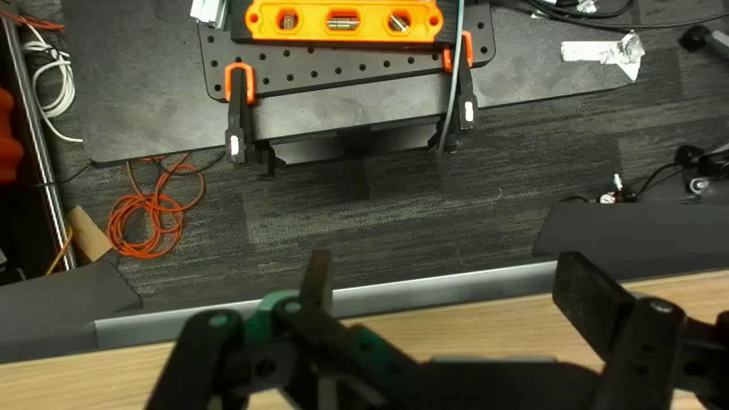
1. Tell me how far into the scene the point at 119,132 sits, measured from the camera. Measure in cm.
45.8cm.
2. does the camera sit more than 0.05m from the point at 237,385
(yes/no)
Yes.
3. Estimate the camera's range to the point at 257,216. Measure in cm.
138.4cm.
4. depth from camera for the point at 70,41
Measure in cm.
45.6cm.
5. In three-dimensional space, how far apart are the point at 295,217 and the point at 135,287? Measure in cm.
58.5cm.
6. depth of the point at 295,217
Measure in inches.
54.4in.
